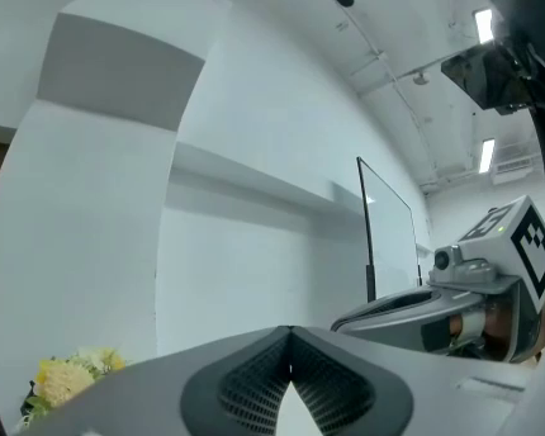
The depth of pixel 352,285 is 1.23 metres.
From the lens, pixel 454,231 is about 2.98 metres away.
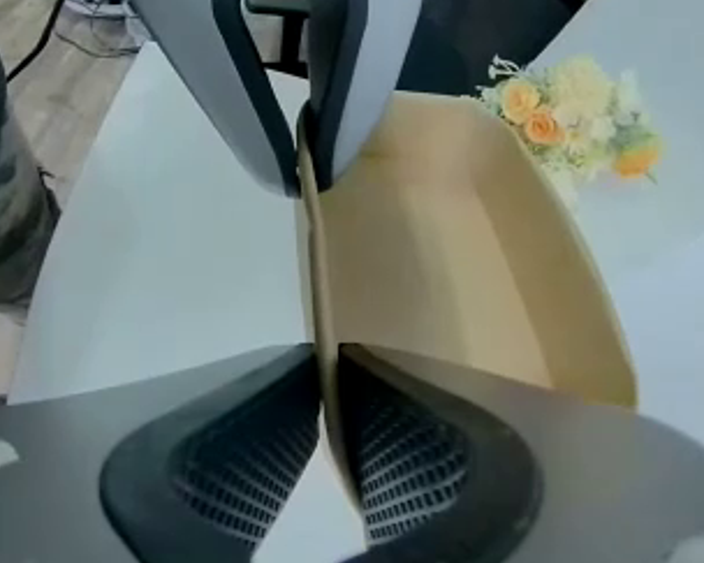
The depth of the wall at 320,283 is 0.12 metres.
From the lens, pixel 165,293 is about 0.26 metres away.
